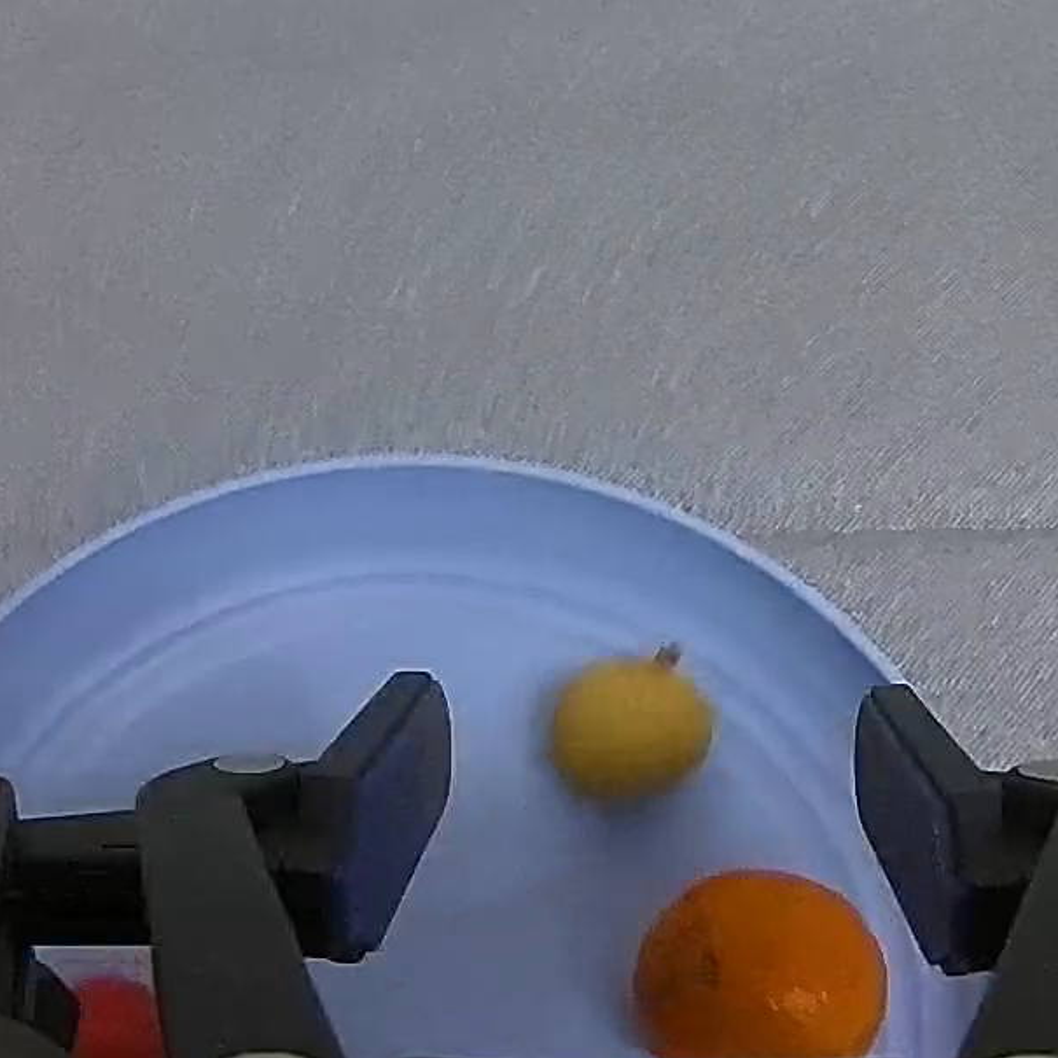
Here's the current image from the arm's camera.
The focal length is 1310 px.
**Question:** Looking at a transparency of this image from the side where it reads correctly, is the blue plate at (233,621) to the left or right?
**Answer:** Left.

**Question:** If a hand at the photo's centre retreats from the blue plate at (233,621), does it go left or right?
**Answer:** Right.

